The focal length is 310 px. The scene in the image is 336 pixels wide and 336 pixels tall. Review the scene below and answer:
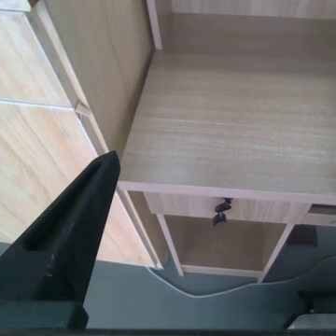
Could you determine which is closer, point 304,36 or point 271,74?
point 271,74

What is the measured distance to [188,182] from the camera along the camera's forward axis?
1.569ft

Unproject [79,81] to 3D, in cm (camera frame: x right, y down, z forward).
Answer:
(-11.4, -11.1, 42.1)

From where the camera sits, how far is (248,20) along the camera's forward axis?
2.326 ft

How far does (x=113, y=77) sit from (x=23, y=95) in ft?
0.46

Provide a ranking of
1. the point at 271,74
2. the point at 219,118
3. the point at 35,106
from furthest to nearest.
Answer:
1. the point at 271,74
2. the point at 219,118
3. the point at 35,106

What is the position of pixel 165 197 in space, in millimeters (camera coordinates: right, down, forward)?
(-3, 53, 549)

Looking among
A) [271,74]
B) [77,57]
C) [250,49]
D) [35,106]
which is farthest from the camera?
[250,49]

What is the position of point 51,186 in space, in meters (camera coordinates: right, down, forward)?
(-0.234, 0.040, 0.659)

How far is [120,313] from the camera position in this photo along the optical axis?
3.485 feet

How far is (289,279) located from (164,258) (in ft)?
1.48

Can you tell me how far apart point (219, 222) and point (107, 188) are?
43.3 cm

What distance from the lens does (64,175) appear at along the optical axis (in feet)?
1.99

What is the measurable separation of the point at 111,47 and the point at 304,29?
0.45m

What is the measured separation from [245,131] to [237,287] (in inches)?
28.60

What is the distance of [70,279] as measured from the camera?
0.298ft

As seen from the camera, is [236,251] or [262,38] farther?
[236,251]

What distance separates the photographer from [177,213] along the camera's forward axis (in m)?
0.60

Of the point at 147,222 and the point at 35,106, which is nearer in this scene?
the point at 35,106

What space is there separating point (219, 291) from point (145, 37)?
84.1cm

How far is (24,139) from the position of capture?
1.737 ft

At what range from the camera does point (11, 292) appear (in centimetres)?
7.5

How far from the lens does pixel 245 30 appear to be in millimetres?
690
